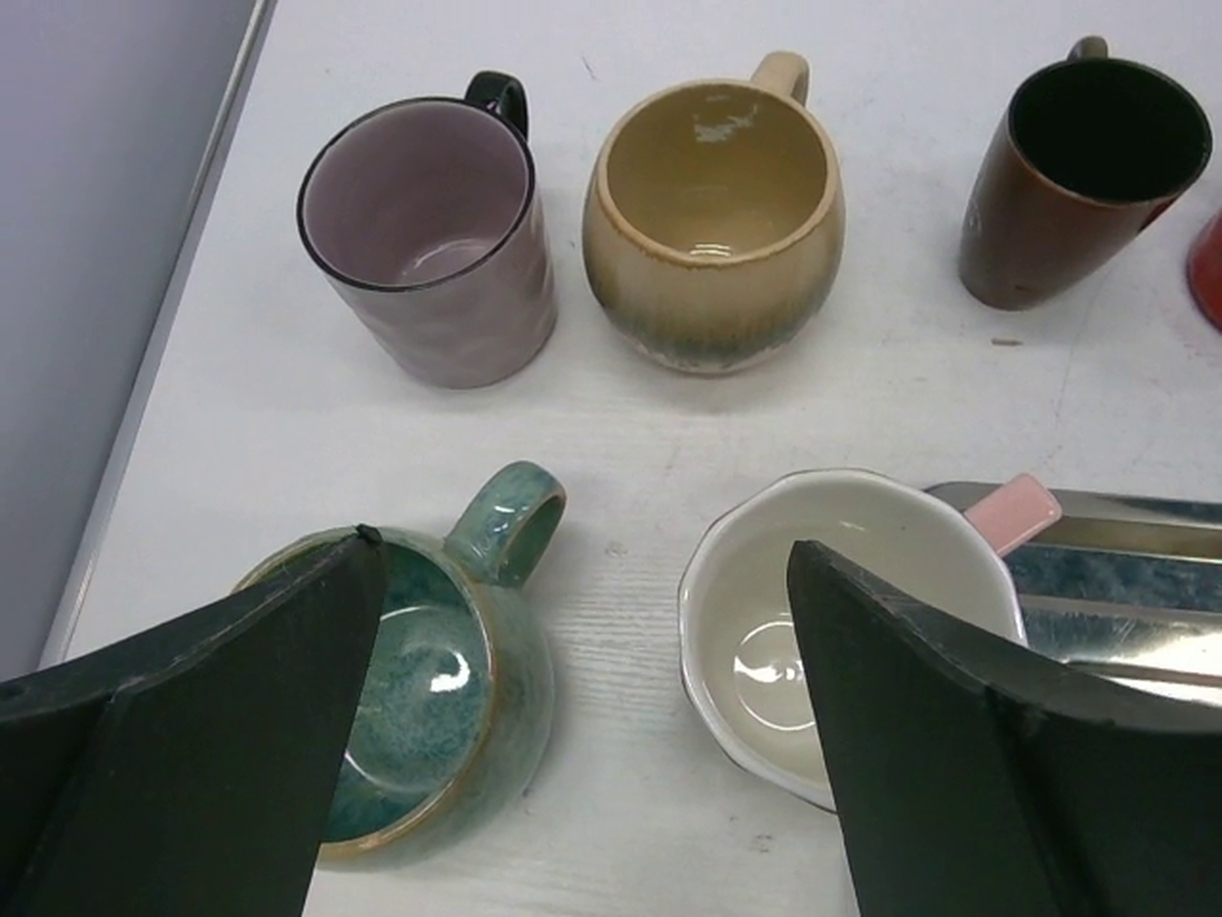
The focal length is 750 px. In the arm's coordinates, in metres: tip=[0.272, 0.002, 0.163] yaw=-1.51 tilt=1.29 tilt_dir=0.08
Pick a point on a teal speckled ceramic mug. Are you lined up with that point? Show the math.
Teal speckled ceramic mug: at (451, 725)
Going straight down, the gripper lands at: (622, 666)
Gap right in the image ≈ -0.064 m
Gap up in the image ≈ -0.022 m
Image right, in the arm's axes = (cos(yaw), sin(yaw)) = (cos(-1.51), sin(-1.51)) = (0.061, -0.998)
Image up, in the arm's axes = (-sin(yaw), cos(yaw)) = (0.998, 0.061)
Move = gap right · image right + gap up · image up = -0.064 · (0.061, -0.998) + (-0.022) · (0.998, 0.061) = (-0.026, 0.063) m
Target = tip + move = (0.272, 0.002) + (-0.026, 0.063) = (0.246, 0.065) m
Distance to move = √((-0.026)² + 0.063²) = 0.068 m
Lined up (within 0.02 m)? 0.068 ≥ 0.02, so no
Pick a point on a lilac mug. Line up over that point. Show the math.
Lilac mug: at (417, 201)
Going straight down, the gripper lands at: (622, 666)
Gap right in the image ≈ -0.090 m
Gap up in the image ≈ 0.192 m
Image right, in the arm's axes = (cos(yaw), sin(yaw)) = (cos(-1.51), sin(-1.51)) = (0.061, -0.998)
Image up, in the arm's axes = (-sin(yaw), cos(yaw)) = (0.998, 0.061)
Move = gap right · image right + gap up · image up = -0.090 · (0.061, -0.998) + 0.192 · (0.998, 0.061) = (0.186, 0.102) m
Target = tip + move = (0.272, 0.002) + (0.186, 0.102) = (0.458, 0.104) m
Distance to move = √(0.186² + 0.102²) = 0.212 m
Already lined up (within 0.02 m)? 0.212 ≥ 0.02, so no
